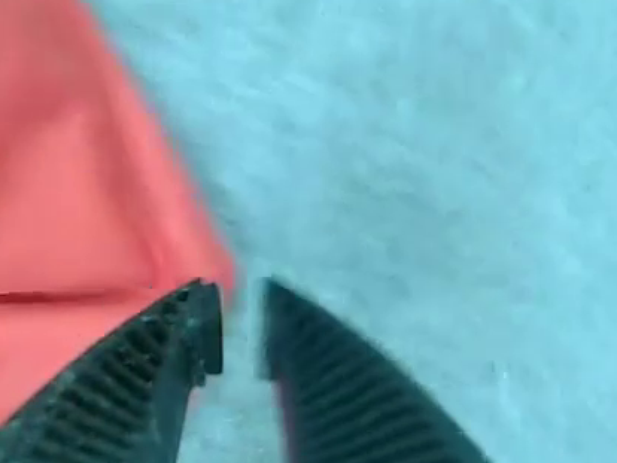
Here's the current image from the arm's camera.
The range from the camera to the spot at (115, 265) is 25.0 cm.
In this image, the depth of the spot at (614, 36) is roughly 34.9 cm.
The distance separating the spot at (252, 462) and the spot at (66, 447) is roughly 20.4 cm.
